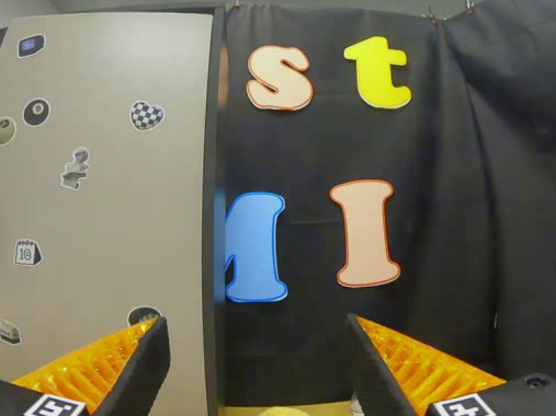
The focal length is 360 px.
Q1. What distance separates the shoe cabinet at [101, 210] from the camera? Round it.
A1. 0.41 meters.

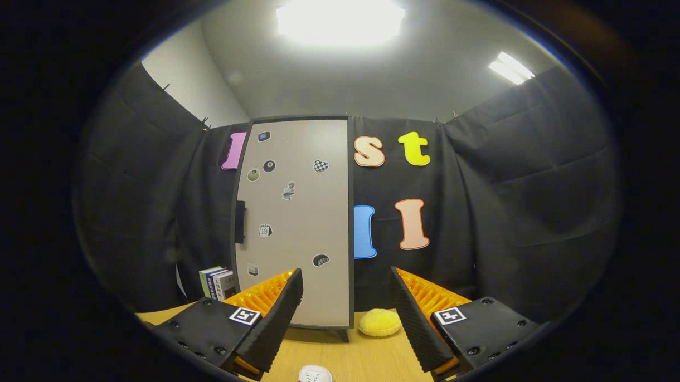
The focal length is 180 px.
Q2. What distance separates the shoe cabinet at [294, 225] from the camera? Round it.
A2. 0.49 meters.

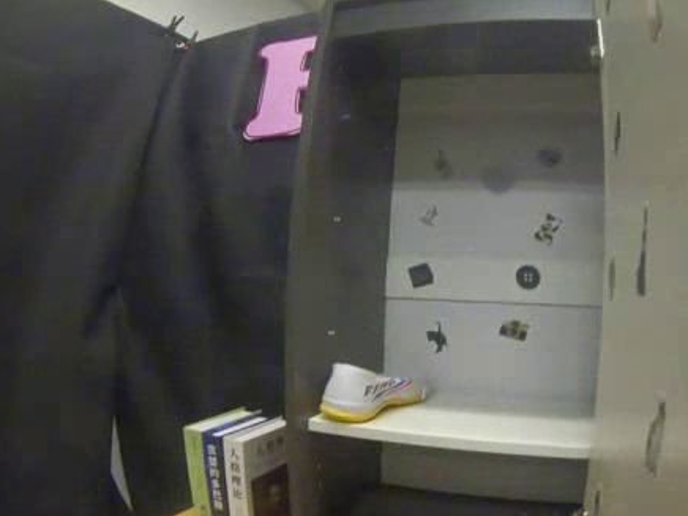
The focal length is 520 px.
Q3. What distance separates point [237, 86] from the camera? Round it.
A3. 1.13 meters.

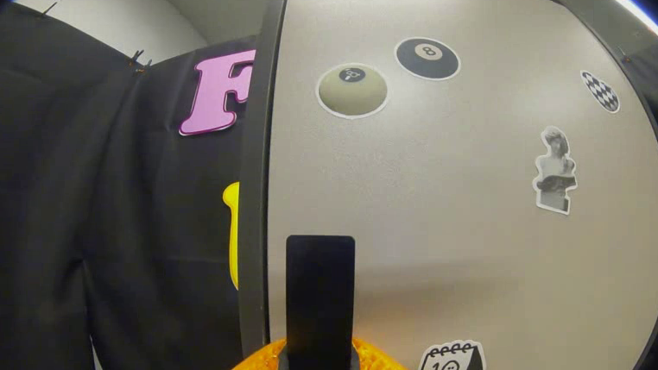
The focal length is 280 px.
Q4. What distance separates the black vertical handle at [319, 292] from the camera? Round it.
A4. 0.10 meters.

